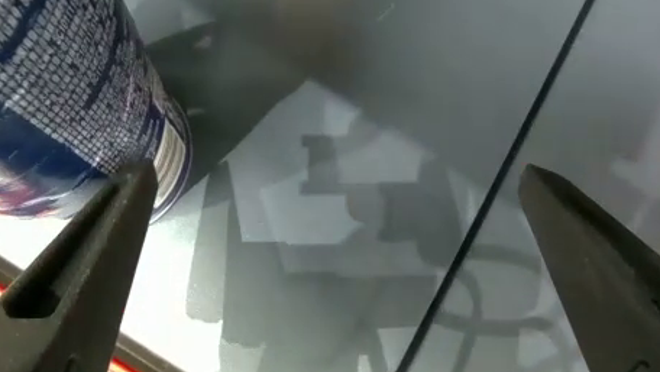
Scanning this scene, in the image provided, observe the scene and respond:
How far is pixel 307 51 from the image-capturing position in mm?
213

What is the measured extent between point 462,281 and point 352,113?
0.281 ft

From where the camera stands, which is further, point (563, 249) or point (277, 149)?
point (277, 149)

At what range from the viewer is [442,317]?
196 mm

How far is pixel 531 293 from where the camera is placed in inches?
7.99

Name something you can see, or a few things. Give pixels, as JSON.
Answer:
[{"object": "can", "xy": [6, 75]}]

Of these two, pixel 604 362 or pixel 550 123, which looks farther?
pixel 550 123

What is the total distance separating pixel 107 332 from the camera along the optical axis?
0.09 metres

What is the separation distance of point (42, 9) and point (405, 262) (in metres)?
0.16

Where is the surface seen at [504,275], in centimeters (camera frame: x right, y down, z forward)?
(7.4, 3.8, 20.3)

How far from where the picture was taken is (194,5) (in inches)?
8.25

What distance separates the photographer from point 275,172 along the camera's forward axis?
0.650ft

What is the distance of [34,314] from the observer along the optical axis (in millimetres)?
75

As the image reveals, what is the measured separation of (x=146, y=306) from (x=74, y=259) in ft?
0.35

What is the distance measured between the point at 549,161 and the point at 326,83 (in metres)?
0.11

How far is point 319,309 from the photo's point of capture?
0.617 ft

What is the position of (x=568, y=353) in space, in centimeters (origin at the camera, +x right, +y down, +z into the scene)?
(9.8, 7.0, 19.9)
